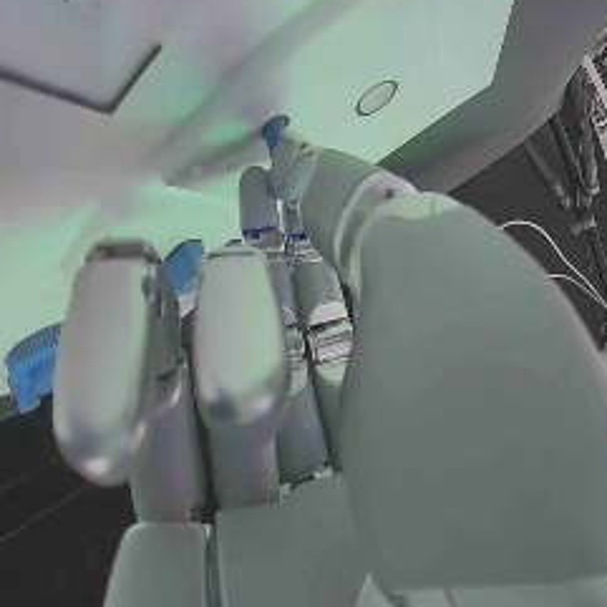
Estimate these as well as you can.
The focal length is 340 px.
Q: Please tell me the depth of the surface at (459, 102) as seen from the camera.
A: Relative to the camera, the surface at (459, 102) sits at a depth of 0.209m.
Q: how far away is the surface at (210, 185) from the camera in this shot
A: The camera sees the surface at (210, 185) at a depth of 0.146m.
Q: Estimate the distance between the camera and the surface at (293, 81).
A: The z-distance from the camera to the surface at (293, 81) is 0.110m.
Q: Need depth of the surface at (489, 6) from the camera.
A: As far as I can tell, the surface at (489, 6) is 0.115m from the camera.
